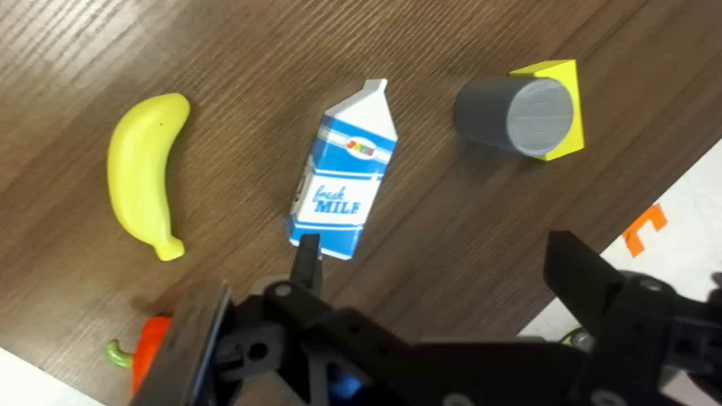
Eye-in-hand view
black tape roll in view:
No
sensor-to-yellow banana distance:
8.9 inches
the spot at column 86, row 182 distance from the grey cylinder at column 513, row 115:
9.8 inches
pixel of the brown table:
column 428, row 293
